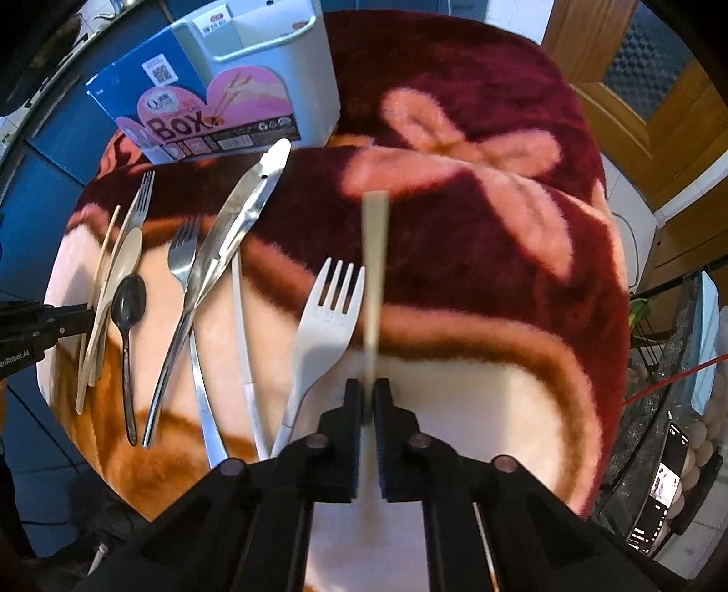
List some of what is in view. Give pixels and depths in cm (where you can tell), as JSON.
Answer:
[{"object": "wire rack", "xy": [674, 364]}, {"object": "grey-beige flat utensil handle", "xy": [374, 273], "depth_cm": 13.2}, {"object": "white container", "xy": [273, 59]}, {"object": "wooden door", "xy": [637, 68]}, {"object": "white plastic fork", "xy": [330, 314], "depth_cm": 13.0}, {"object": "steel knife", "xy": [228, 237], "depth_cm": 13.6}]

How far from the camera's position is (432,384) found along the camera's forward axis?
121 millimetres

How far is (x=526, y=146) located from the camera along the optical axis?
15.1 centimetres

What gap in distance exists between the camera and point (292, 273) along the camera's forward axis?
0.137 meters

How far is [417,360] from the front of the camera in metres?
0.124

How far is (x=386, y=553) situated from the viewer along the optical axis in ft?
0.344

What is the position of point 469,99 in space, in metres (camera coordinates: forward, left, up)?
(0.154, -0.080, 0.164)

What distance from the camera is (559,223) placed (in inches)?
5.00

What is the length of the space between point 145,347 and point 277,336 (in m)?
0.100

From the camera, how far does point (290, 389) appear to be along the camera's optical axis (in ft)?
0.415

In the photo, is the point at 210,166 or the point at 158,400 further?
the point at 210,166

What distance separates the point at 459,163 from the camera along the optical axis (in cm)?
14.0

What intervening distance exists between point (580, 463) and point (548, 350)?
7.1 centimetres

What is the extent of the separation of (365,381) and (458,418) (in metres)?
0.046

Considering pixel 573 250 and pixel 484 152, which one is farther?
pixel 484 152

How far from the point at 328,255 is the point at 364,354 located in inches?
2.05

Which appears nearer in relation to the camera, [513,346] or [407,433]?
[407,433]

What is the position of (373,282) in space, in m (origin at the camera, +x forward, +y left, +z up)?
(0.131, -0.004, 0.016)
